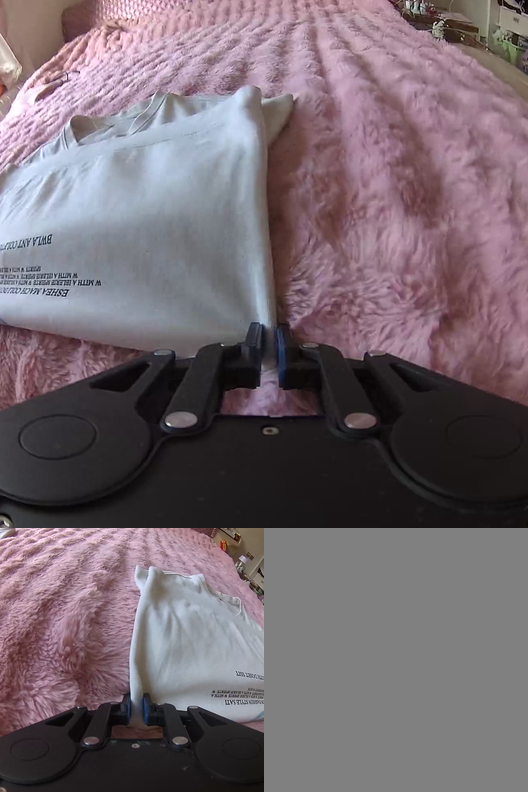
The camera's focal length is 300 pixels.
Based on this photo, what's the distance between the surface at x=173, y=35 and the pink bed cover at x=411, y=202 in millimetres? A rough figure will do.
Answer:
1404 millimetres
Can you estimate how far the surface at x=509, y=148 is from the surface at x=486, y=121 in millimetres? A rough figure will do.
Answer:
48 millimetres
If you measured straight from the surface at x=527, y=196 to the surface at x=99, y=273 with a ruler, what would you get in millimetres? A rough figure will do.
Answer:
289 millimetres
